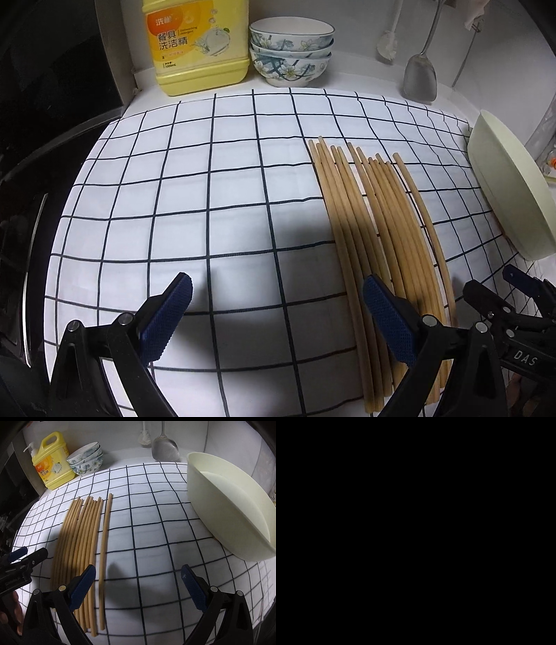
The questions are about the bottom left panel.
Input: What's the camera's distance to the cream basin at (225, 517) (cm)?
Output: That's 9.6 centimeters.
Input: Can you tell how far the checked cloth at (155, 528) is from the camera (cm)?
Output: Its depth is about 16.0 centimeters.
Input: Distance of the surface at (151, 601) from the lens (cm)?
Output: Its depth is about 10.6 centimeters.
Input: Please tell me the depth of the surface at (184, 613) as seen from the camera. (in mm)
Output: Depth: 92 millimeters.
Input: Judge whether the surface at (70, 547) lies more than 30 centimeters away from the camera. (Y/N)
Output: N
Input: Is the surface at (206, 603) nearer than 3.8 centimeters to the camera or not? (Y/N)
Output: N
